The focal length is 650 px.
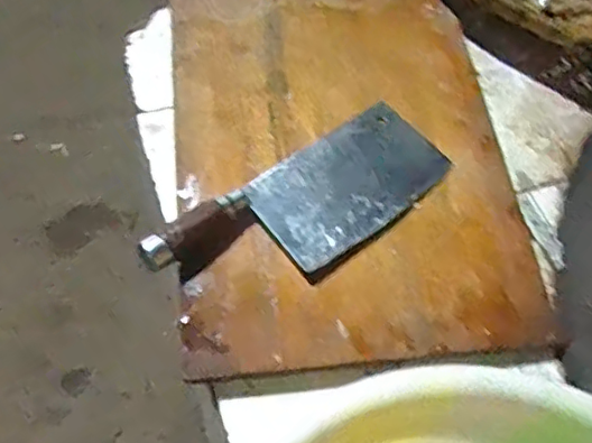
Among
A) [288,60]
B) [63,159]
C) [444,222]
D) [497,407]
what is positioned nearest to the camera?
[497,407]

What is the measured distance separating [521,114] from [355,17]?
208 millimetres

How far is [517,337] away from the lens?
0.557 m

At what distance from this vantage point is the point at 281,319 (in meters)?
0.543

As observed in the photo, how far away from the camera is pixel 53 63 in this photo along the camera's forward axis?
148.6 centimetres

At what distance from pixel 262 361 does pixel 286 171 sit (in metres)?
0.179

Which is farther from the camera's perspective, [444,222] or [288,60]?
[288,60]

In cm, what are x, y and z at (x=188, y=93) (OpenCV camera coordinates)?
(-10.6, -12.7, 64.1)

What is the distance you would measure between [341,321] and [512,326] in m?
0.150

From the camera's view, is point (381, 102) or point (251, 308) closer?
point (251, 308)

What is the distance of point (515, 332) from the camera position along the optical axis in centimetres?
55.8

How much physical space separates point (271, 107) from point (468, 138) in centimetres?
19.9

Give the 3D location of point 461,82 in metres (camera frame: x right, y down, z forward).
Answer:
(0.175, -0.147, 0.684)

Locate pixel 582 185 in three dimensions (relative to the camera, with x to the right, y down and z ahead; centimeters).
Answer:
(28.1, -3.5, 63.8)

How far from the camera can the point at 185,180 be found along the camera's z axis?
0.601 metres

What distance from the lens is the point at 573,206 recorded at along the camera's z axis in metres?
0.629

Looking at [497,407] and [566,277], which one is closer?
[497,407]

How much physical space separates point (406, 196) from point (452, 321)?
124 mm

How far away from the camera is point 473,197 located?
2.037ft

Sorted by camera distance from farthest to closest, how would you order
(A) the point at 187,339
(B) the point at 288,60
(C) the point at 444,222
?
(B) the point at 288,60 > (C) the point at 444,222 > (A) the point at 187,339

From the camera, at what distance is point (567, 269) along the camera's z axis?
590mm

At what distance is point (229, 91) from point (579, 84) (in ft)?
1.253

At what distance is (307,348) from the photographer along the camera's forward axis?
53.4 cm
